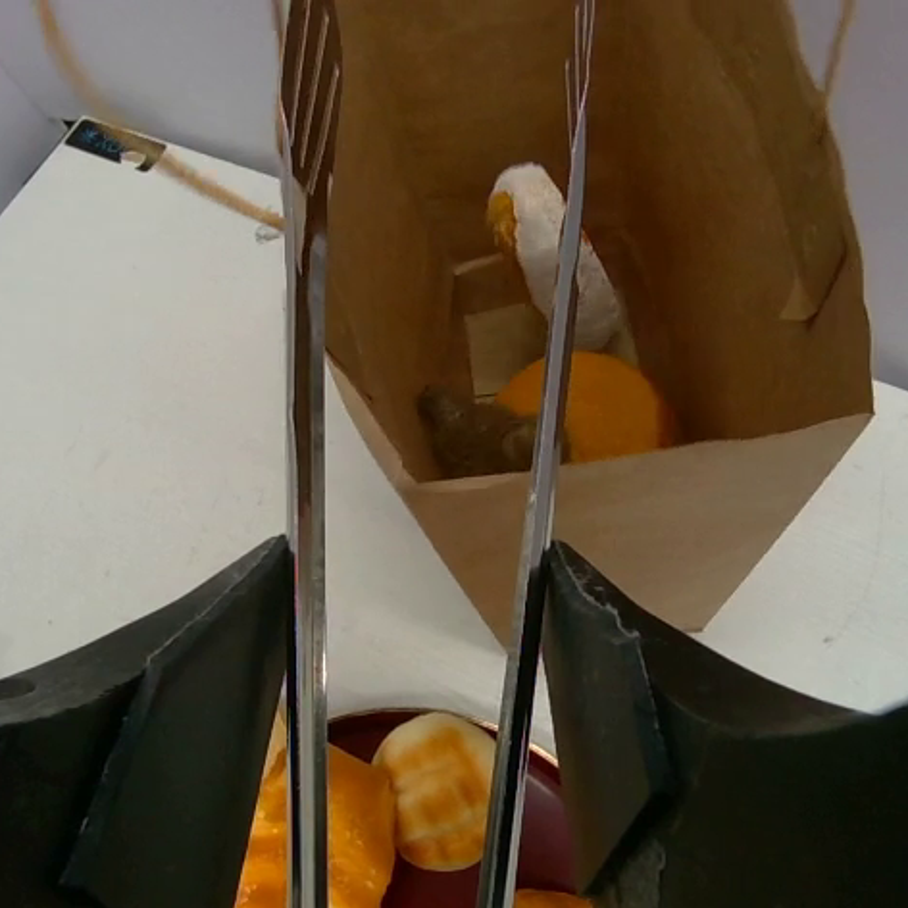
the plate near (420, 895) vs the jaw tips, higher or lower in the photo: lower
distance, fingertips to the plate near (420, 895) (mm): 358
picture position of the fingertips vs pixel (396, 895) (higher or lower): higher
